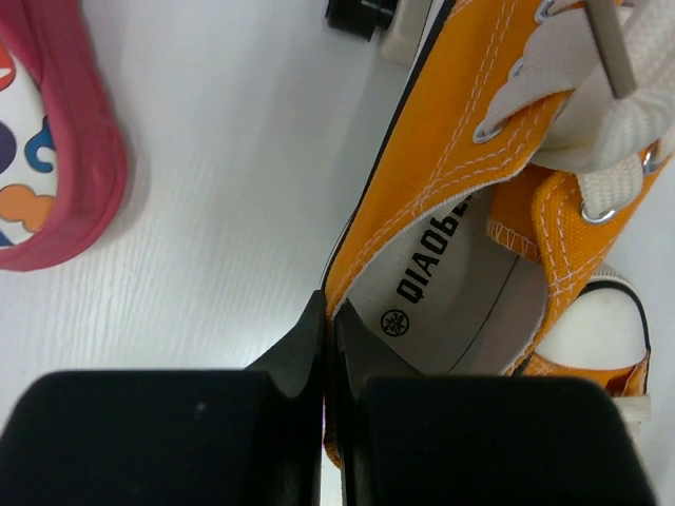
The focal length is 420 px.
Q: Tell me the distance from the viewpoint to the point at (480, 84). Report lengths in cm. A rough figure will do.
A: approximately 11 centimeters
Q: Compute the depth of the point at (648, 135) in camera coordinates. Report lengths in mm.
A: approximately 80 millimeters
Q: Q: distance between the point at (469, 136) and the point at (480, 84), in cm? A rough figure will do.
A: approximately 2 centimeters
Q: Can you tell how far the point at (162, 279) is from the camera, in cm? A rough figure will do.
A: approximately 21 centimeters
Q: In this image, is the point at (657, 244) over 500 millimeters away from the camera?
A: no
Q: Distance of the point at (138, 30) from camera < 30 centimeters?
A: yes
